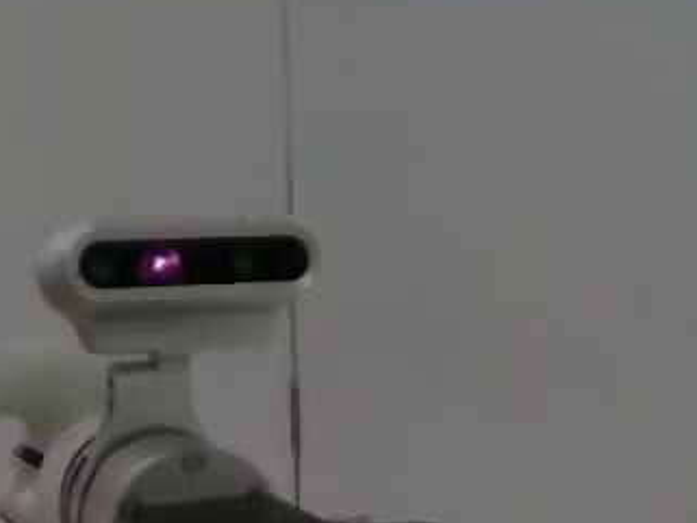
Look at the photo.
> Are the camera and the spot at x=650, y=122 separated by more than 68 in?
no
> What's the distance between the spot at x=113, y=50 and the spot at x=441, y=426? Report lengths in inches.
12.0 in
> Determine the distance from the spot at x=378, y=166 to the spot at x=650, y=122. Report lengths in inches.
6.8 in
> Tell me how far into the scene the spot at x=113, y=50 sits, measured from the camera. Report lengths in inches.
30.4 in
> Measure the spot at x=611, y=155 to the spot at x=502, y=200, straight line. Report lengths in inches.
2.9 in
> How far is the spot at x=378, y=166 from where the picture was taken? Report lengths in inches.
31.7 in
